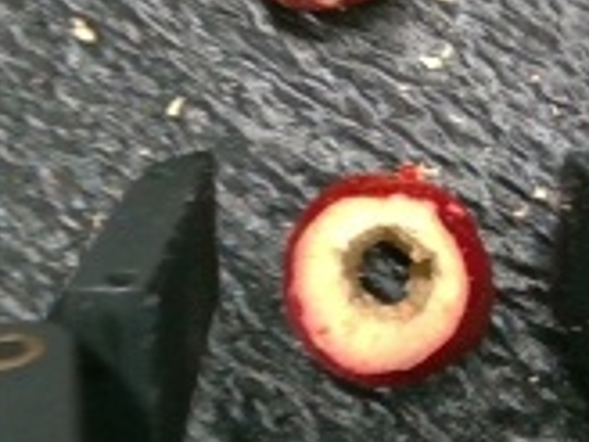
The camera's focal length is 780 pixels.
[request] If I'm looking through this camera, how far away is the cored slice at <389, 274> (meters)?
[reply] Depth: 0.118 m.
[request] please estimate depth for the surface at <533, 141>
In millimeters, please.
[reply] Estimated at 124 mm.
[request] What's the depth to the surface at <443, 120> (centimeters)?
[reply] I'd estimate 12.7 cm.
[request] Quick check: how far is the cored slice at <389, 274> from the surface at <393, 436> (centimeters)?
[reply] About 2.6 cm apart.
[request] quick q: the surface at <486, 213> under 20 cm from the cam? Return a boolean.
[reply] true
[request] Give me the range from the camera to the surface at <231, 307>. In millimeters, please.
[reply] Roughly 131 mm.
